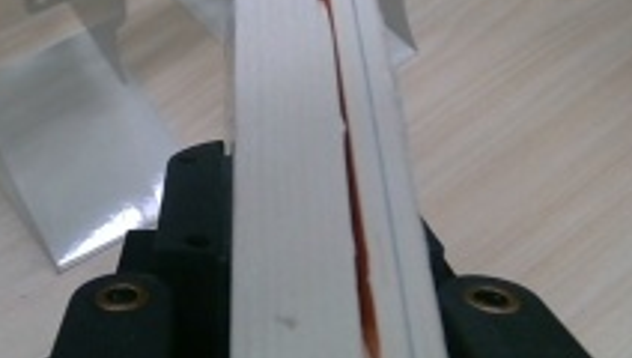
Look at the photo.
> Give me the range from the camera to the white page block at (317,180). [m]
0.078 m.
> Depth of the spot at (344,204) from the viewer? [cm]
7.7 cm.
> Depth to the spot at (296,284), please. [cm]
7.0 cm.
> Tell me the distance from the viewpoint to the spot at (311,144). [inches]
3.2 in.
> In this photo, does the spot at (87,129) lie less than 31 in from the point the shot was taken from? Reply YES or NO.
YES.
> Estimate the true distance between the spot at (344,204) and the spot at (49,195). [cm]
28.0 cm.
